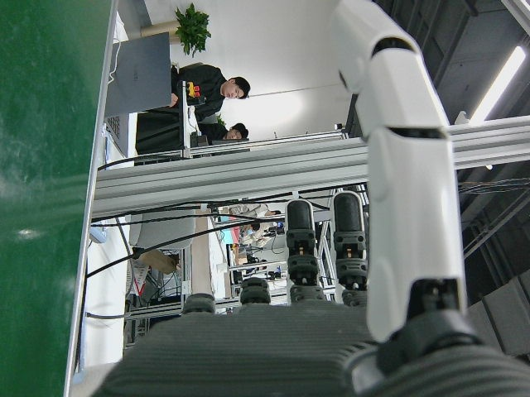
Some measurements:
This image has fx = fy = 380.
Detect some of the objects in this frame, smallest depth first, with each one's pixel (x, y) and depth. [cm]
1. aluminum profile beam: [294, 167], 54.1 cm
2. gray laptop: [142, 82], 120.5 cm

